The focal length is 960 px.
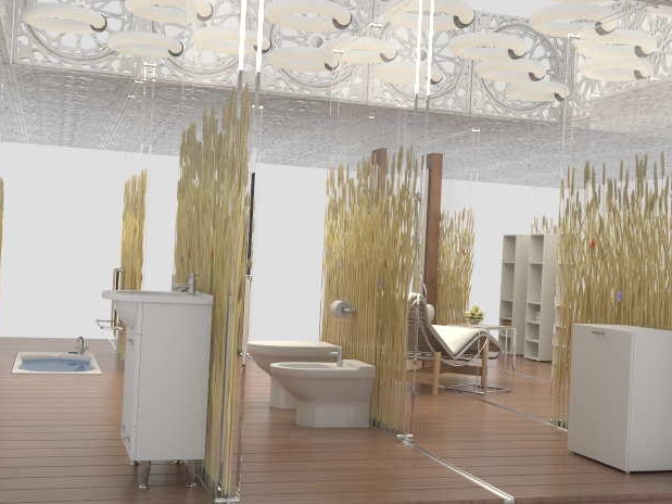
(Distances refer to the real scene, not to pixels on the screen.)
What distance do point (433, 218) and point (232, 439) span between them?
7834mm

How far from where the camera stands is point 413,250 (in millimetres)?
5525

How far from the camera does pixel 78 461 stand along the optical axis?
466cm

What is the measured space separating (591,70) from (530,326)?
562 centimetres

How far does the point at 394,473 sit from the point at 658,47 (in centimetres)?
279

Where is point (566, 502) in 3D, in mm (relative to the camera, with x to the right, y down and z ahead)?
(1042, 1133, 4291)

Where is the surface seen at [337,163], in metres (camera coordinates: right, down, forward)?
(0.01, -0.64, 6.97)

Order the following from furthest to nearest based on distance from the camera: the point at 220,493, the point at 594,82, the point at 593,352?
the point at 594,82
the point at 593,352
the point at 220,493

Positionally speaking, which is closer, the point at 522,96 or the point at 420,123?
the point at 420,123

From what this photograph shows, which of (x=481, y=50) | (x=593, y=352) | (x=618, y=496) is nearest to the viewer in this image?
(x=618, y=496)

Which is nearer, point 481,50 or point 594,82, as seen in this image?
point 594,82

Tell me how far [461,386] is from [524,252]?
3852 mm

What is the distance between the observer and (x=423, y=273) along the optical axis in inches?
457

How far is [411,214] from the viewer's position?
18.4ft

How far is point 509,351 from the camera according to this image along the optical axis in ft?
38.7

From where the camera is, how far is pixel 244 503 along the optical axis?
13.0ft

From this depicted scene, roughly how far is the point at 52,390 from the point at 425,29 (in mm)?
3689

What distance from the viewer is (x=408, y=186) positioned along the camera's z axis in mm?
5522

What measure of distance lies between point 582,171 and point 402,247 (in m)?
1.37

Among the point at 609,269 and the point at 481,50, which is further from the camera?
the point at 481,50

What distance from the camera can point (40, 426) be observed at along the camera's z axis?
5.55 meters

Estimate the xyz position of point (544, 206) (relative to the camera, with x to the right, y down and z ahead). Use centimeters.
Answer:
(255, -55, 1166)

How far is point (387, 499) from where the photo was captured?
4114mm
